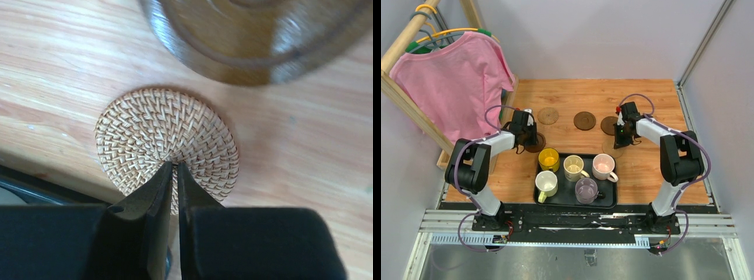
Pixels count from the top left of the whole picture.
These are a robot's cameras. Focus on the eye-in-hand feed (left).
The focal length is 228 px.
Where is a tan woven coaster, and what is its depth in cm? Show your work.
Location: (166, 137)
Endpoints: (95, 138), (236, 147)
Apparent span = sqrt((236 - 95)^2 + (147 - 138)^2) = 141 px
True span ≈ 9.3 cm
Distance from the camera = focal length * true span / apparent span = 228 * 9.3 / 141 = 15.0 cm
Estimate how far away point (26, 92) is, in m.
0.157
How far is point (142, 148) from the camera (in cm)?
14.9
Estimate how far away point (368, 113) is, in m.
0.114
